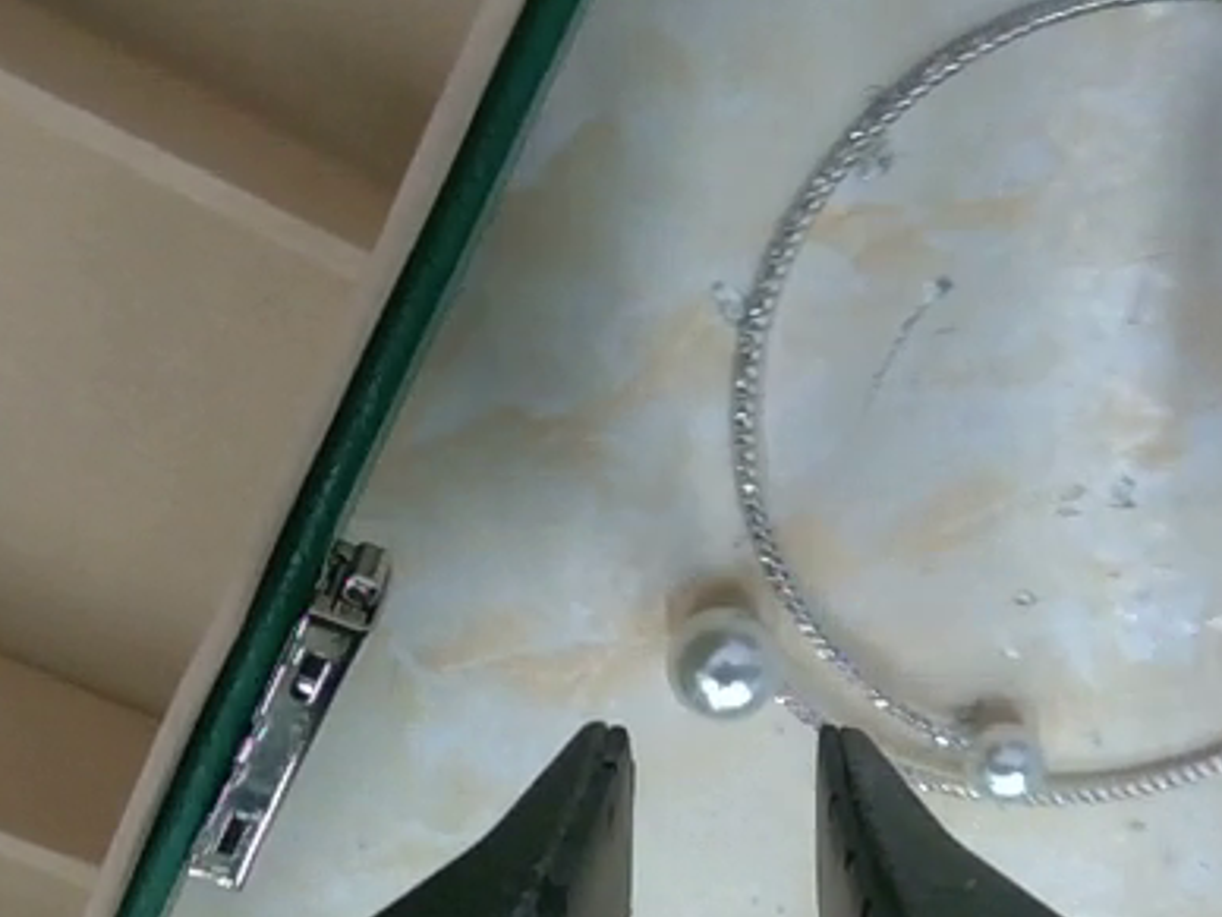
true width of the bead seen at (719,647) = 1.4 cm
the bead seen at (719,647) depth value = 18.3 cm
